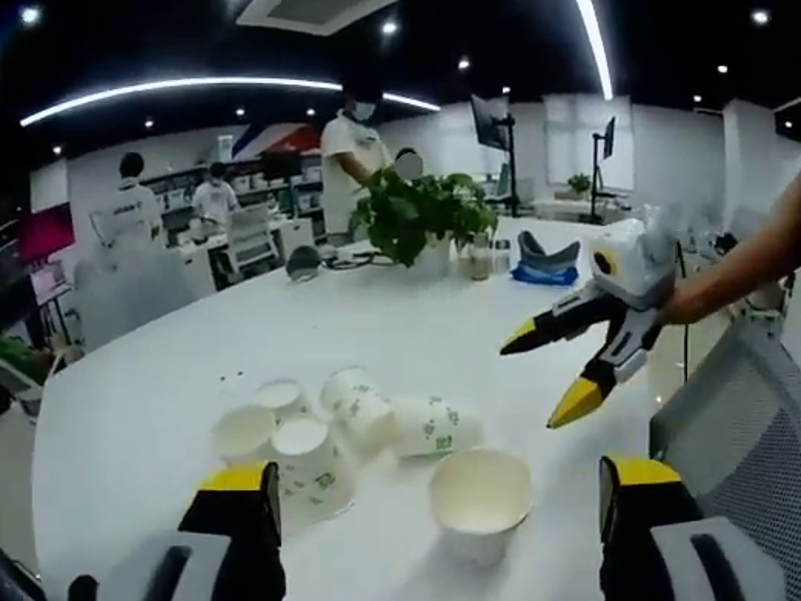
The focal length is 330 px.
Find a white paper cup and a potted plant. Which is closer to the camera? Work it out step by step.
White paper cup: at (478, 488), depth ≈ 20.3 cm
Potted plant: at (414, 215), depth ≈ 74.9 cm
Compare the depths: 20.3 < 74.9
Answer: white paper cup
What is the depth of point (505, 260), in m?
0.905
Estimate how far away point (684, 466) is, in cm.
25.6
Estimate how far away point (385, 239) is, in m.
0.841
